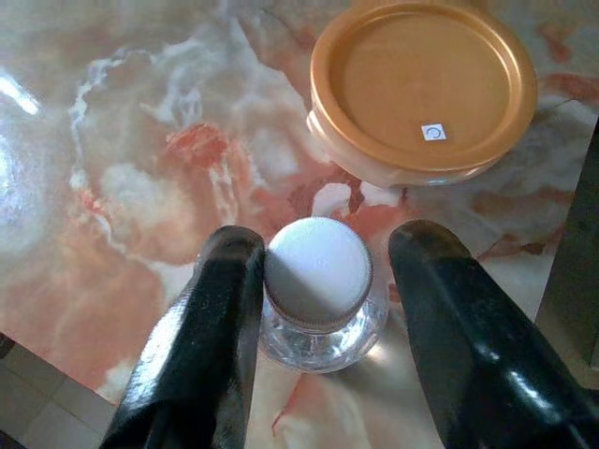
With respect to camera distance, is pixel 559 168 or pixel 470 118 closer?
pixel 470 118

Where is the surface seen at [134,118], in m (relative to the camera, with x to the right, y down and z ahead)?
(-0.115, -0.073, 0.268)

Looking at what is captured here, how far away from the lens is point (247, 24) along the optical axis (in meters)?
0.293

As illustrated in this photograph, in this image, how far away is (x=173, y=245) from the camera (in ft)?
0.771

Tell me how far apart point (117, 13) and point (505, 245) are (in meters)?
0.334

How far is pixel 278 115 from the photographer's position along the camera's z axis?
26.3cm

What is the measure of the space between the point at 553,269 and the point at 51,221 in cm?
31.6

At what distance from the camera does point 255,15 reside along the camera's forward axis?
0.296m

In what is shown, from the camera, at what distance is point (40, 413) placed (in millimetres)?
871

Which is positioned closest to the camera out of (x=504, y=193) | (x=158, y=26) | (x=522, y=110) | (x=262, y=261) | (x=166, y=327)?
(x=166, y=327)

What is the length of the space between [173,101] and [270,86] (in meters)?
0.069

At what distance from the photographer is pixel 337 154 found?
203mm

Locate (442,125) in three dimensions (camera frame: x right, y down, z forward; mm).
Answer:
(76, -51, 199)

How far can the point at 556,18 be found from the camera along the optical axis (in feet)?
0.947

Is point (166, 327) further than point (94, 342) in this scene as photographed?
No

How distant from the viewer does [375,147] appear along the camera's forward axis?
0.186 meters

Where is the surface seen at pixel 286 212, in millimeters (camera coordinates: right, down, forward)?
(-7, -6, 239)

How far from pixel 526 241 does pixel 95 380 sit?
26.5cm

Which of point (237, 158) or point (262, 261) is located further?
point (237, 158)

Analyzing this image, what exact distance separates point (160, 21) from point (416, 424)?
12.98 inches

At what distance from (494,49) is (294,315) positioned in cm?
20.8

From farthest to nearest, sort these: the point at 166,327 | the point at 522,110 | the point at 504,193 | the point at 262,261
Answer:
the point at 504,193
the point at 522,110
the point at 262,261
the point at 166,327

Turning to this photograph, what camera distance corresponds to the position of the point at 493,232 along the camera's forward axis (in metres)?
0.234
